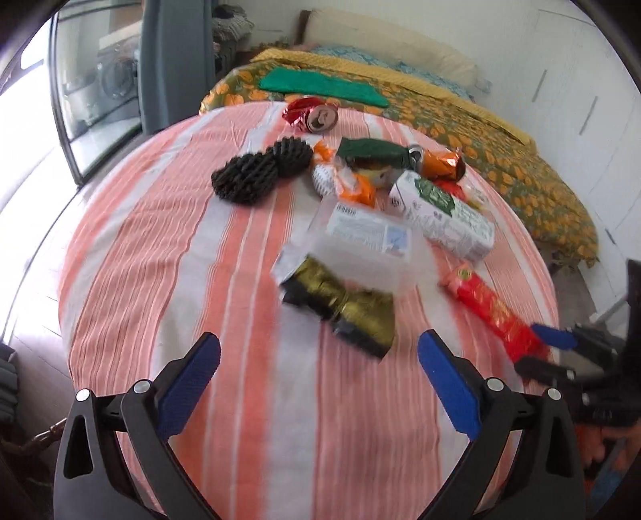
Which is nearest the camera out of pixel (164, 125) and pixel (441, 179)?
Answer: Should be pixel (441, 179).
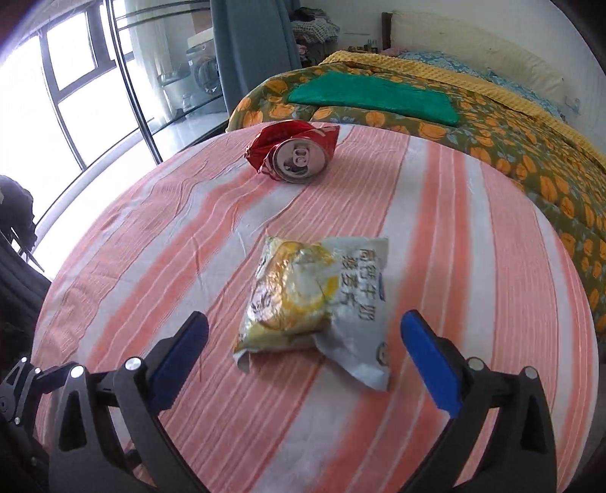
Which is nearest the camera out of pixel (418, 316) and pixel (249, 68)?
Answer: Should be pixel (418, 316).
